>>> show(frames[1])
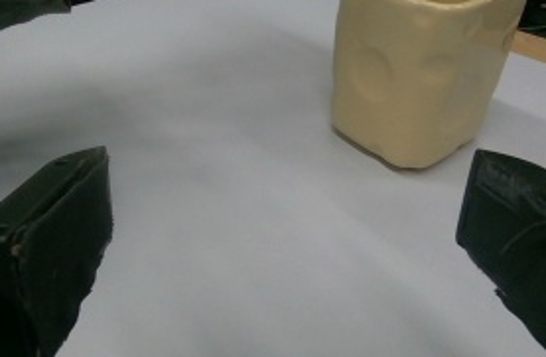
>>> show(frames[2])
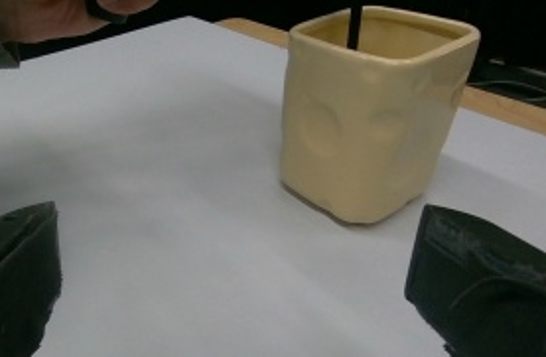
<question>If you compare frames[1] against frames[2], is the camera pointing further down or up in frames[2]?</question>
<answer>up</answer>
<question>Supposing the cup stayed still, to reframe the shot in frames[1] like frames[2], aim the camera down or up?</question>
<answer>up</answer>
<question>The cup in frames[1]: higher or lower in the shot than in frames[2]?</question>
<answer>higher</answer>
